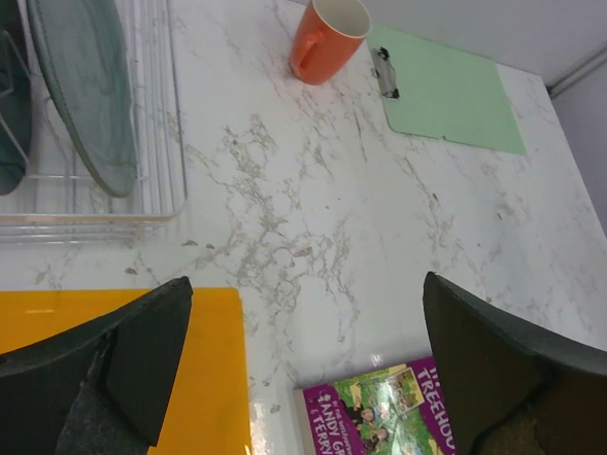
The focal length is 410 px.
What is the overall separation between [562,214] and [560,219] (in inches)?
0.67

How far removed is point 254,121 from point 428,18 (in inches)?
15.61

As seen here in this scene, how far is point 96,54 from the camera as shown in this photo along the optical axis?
344 millimetres

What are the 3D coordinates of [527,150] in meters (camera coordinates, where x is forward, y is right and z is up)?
(0.732, 0.411, 0.141)

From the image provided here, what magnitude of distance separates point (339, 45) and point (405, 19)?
0.27 meters

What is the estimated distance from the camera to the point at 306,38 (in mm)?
471

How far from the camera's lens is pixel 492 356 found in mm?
90

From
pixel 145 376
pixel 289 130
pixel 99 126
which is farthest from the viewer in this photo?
pixel 289 130

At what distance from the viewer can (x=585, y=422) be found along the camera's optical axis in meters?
0.06

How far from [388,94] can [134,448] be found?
60.3 cm

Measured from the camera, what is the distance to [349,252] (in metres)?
0.49

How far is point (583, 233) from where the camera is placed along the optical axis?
71.0 cm

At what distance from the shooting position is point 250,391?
1.251 ft

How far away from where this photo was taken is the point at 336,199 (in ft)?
1.67

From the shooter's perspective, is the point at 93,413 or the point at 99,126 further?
the point at 99,126

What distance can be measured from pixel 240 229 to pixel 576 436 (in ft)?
1.30

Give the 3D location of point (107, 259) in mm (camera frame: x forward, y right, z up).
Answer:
(374, -181, -30)

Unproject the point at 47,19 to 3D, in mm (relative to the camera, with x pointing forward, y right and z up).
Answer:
(241, -151, 123)

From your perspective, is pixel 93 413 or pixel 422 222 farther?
pixel 422 222

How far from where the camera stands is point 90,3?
33.7cm

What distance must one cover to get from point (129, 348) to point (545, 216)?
2.436 ft

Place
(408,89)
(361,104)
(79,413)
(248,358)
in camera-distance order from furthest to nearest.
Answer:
(408,89) → (361,104) → (248,358) → (79,413)

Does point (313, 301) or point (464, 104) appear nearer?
point (313, 301)
